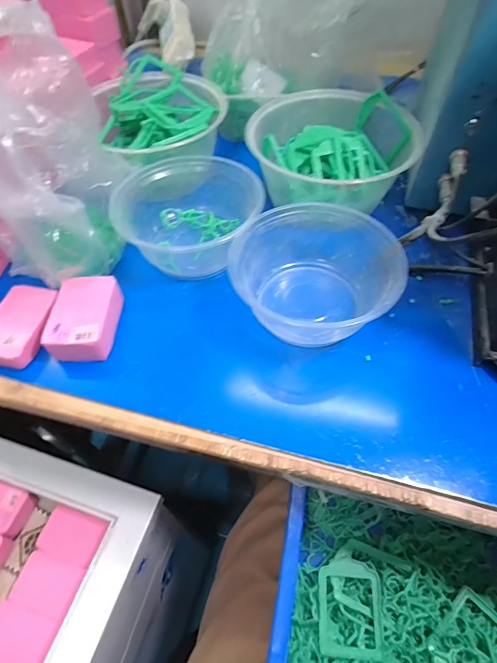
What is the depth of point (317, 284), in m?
0.300
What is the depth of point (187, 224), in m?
0.342
